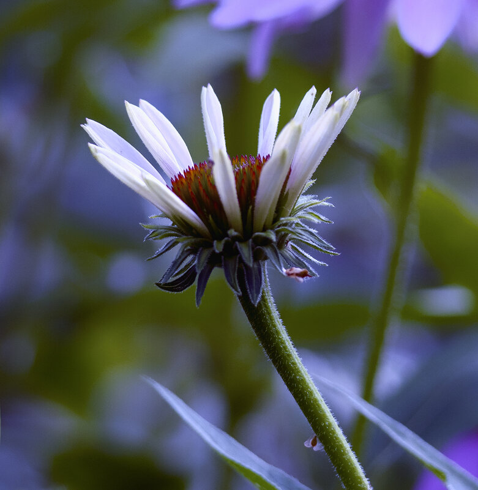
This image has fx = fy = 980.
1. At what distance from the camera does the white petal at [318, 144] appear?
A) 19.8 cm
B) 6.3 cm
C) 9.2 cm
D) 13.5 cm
A
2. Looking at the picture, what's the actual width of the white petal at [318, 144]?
0.5 cm
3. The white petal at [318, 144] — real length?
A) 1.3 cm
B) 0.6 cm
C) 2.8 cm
C
